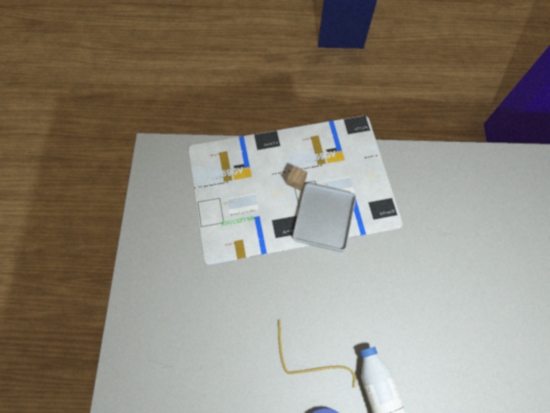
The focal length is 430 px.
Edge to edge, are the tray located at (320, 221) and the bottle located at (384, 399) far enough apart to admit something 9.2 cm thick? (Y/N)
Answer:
Y
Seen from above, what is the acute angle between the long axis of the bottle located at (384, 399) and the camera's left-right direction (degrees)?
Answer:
74
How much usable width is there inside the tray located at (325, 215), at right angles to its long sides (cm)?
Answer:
10.6
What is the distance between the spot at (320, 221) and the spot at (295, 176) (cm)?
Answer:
10.7
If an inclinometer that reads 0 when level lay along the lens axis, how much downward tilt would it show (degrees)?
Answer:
69
